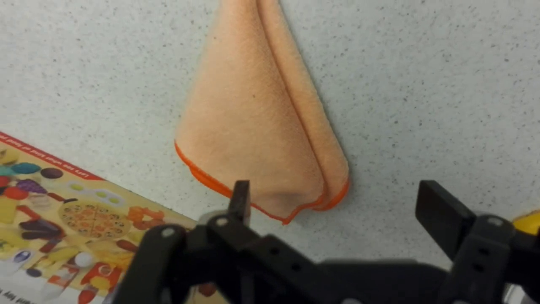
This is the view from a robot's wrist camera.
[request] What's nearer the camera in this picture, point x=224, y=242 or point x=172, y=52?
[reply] point x=224, y=242
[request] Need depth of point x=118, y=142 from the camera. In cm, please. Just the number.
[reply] 27.1
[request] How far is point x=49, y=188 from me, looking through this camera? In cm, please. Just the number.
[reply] 25.7
